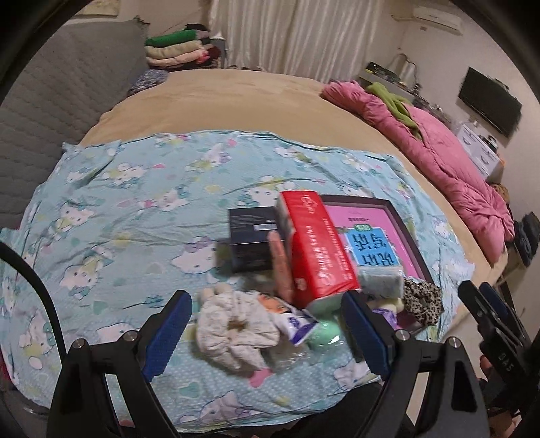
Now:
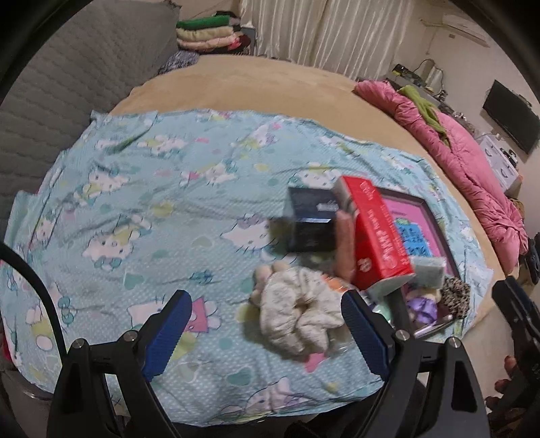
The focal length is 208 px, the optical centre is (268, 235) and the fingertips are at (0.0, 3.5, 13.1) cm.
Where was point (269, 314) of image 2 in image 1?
[203, 335]
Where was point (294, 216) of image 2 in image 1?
[231, 239]
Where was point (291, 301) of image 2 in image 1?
[223, 323]
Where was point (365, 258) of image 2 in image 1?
[300, 278]
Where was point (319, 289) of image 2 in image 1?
[251, 311]
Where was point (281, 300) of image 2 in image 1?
[212, 323]
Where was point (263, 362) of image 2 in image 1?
[209, 377]
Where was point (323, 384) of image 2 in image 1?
[272, 399]
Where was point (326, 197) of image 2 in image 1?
[265, 216]
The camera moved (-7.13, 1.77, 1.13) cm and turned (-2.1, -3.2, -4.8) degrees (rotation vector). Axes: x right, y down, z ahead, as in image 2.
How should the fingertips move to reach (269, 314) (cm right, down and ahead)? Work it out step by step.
Match in image 1: (203, 335)
Lens distortion: too large to triangulate
Depth ≈ 20.2 cm
Right of the camera ≈ 0.1 cm
Down from the camera ≈ 8.1 cm
From the fingertips = (right, down, depth) − fingertips = (0.1, 8.1, 20.2) − (0.0, 3.5, 13.1) = (0.1, 4.6, 7.1) cm
If I closed now, would that point be between the fingertips? no
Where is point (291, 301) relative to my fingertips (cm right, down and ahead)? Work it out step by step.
Match in image 1: (223, 323)
Lens distortion: too large to triangulate
Depth ≈ 20.9 cm
Right of the camera ≈ 2.5 cm
Down from the camera ≈ 6.9 cm
From the fingertips = (right, down, depth) − fingertips = (2.5, 6.9, 20.9) − (0.0, 3.5, 13.1) = (2.5, 3.4, 7.8) cm
If I closed now, would that point be between the fingertips? no
